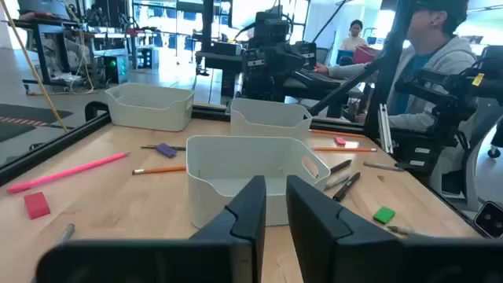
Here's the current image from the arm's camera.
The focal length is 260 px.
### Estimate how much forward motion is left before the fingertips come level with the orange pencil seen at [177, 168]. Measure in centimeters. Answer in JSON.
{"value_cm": 32.5}

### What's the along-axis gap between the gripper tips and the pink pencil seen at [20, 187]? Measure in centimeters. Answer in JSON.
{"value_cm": 21.8}

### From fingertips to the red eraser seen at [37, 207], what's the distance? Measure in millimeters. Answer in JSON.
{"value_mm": 369}

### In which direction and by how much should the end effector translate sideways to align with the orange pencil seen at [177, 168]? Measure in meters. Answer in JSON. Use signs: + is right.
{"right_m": -0.151}

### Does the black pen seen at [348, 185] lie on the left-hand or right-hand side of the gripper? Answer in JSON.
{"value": "right"}

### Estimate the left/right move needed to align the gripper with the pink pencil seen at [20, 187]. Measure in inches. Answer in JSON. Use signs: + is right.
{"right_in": -13.5}

